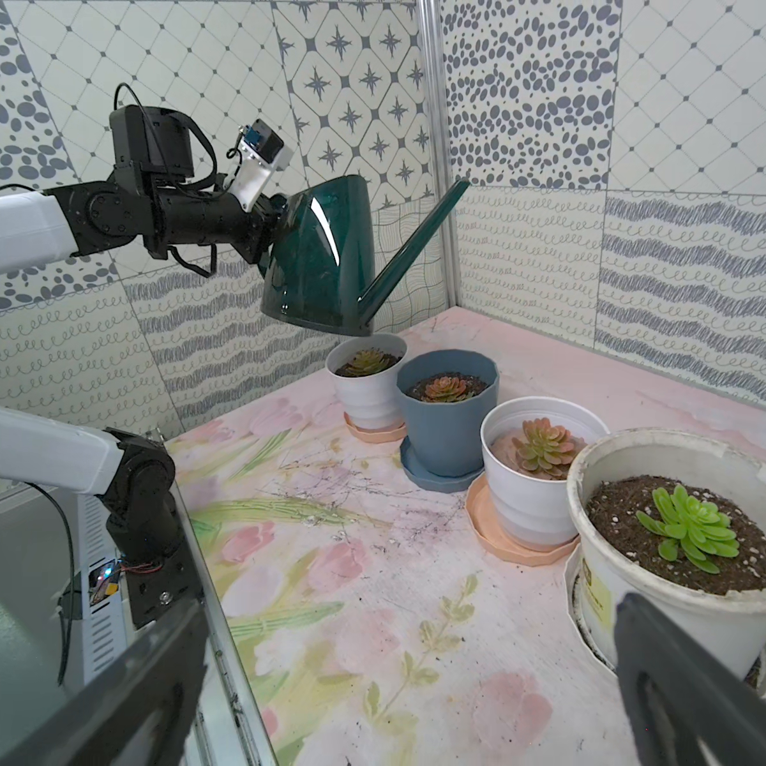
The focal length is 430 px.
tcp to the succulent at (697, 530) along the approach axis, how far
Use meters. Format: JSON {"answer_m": 0.175}
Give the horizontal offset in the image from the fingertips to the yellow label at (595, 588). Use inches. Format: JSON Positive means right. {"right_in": 6.1}
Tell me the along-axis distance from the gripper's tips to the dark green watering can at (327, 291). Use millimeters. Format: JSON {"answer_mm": 400}
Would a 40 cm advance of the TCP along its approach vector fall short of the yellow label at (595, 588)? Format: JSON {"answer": false}
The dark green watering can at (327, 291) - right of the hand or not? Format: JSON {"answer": false}
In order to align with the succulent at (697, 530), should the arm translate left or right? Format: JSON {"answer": "right"}
